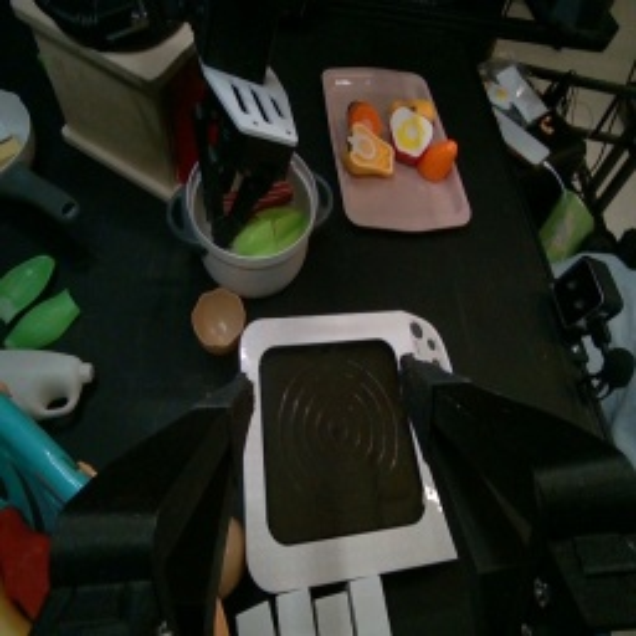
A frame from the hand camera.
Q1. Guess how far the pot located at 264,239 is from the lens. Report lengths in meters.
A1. 0.353

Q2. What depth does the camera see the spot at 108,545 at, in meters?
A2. 0.055

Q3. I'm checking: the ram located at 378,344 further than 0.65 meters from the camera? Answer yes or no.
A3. No ram in this image.

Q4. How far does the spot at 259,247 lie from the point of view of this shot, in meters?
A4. 0.351

